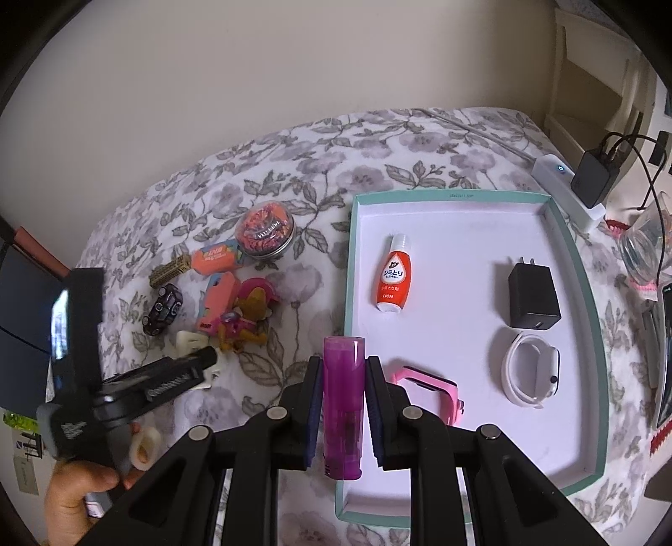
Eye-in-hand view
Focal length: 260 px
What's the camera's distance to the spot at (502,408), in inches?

6.5 inches.

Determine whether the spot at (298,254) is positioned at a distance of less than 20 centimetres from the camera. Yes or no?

No.

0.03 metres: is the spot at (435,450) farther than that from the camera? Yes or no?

Yes.

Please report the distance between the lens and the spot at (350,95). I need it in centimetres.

37.3 centimetres.

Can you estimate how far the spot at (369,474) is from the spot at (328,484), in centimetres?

3.7 centimetres.

